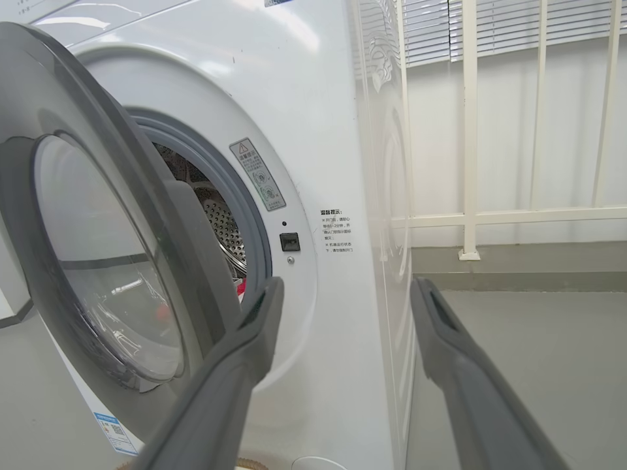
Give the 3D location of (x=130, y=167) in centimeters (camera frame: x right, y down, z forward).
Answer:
(-11.0, -4.1, 19.5)

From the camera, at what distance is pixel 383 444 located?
38.8 centimetres

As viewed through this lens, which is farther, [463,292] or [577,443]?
[463,292]

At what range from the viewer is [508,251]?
1.066m

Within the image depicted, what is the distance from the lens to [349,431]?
39.9 cm

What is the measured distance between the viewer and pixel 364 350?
351 mm

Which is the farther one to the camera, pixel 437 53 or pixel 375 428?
pixel 437 53

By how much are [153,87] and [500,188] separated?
3.484 ft

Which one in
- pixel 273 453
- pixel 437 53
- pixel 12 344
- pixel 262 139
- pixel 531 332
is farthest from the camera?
pixel 12 344

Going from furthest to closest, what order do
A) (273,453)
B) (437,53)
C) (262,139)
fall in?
(437,53), (273,453), (262,139)

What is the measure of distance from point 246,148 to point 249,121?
30 millimetres

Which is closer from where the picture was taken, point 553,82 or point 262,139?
point 262,139

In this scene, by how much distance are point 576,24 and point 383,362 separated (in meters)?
1.121

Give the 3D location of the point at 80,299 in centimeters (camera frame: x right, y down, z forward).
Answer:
(-33.8, 9.3, 47.4)

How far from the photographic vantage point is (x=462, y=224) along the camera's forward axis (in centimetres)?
103.3

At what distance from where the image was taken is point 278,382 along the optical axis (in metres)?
0.409

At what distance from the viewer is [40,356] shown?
1113 millimetres

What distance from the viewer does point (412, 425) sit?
58.1 cm

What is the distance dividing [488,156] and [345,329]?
93.7 centimetres

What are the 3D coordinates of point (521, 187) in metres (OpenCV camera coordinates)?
(0.698, -0.160, 1.014)

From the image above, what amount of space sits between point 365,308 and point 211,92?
0.893ft

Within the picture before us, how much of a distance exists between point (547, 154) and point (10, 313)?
221.6 centimetres

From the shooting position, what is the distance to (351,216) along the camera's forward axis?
1.006ft
